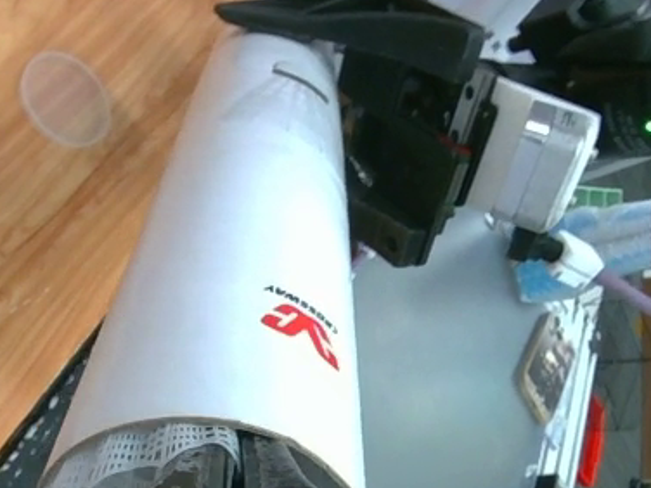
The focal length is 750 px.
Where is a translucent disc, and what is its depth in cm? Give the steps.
Position in the image: (66, 97)
Opposite edges: (27, 62), (103, 138)
Span in the image = √((103 - 27)² + (138 - 62)²) = 107 px
Physical span ≈ 6.8 cm
Distance = focal length × physical span / span in the image = 750 × 6.8 / 107 = 47.7 cm
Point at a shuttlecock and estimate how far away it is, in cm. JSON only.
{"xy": [118, 469], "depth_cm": 12.5}
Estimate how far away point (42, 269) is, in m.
0.464
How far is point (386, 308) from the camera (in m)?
0.707
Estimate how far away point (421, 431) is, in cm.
70.3
